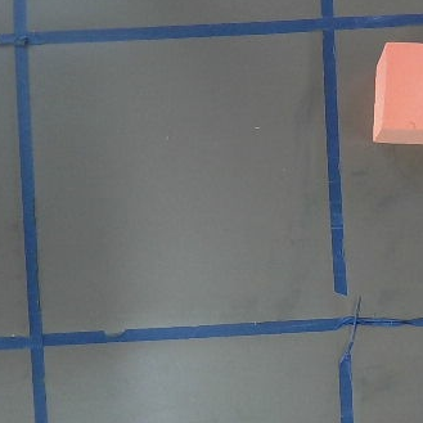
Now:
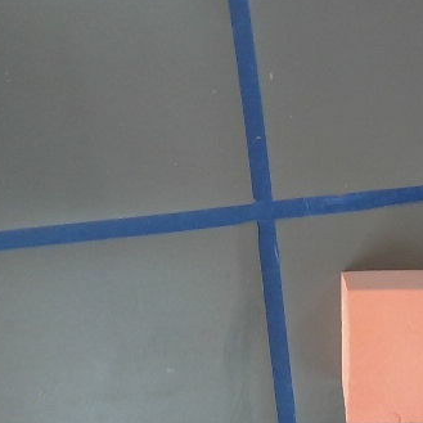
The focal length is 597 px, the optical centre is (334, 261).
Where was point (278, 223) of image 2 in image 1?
[336, 32]
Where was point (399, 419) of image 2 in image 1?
[414, 126]
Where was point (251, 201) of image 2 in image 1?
[319, 16]
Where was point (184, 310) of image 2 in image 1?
[270, 87]
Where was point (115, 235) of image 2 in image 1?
[229, 34]
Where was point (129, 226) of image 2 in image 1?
[239, 28]
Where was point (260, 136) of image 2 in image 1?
out of view
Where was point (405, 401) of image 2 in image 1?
[419, 114]
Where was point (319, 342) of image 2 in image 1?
[359, 114]
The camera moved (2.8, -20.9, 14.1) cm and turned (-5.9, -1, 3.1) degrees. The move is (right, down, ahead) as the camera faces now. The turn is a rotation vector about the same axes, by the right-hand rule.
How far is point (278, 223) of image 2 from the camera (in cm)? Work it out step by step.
Match in image 1: (336, 32)
Lens distortion: small
Without the rotation = (336, 32) rotated by (5.9, 1, -3.1) degrees = (332, -42)
Disparity in y = -42 - 223 = -265 px
Pixels from centre = -42 - 261 = -303 px
Depth = (focal length * move down - pixels from centre * move ahead) / disparity = (597 * (-20.9) - (-303) * 14.1) / (-265) = (-12477.3 - (-4272.3)) / (-265) = -8205 / (-265) = 31.0 cm
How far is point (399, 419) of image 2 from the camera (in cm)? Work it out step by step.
Match in image 1: (414, 126)
Lens distortion: small
Without the rotation = (414, 126) rotated by (5.9, 1, -3.1) degrees = (418, 55)
Disparity in y = 55 - 419 = -364 px
Pixels from centre = 55 - 261 = -206 px
Depth = (focal length * move down - pixels from centre * move ahead) / disparity = (597 * (-20.9) - (-206) * 14.1) / (-364) = (-12477.3 - (-2904.6)) / (-364) = -9572.7 / (-364) = 26.3 cm
